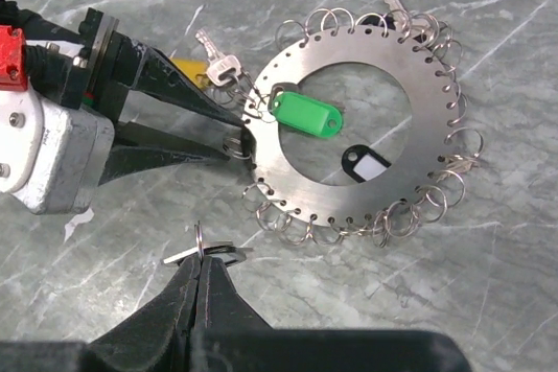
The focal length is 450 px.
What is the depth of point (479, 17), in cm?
29.0
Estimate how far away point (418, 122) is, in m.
0.290
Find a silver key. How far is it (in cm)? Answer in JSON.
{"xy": [225, 66], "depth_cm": 33.5}
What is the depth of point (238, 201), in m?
0.319
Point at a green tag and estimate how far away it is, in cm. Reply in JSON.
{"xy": [304, 113], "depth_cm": 30.8}
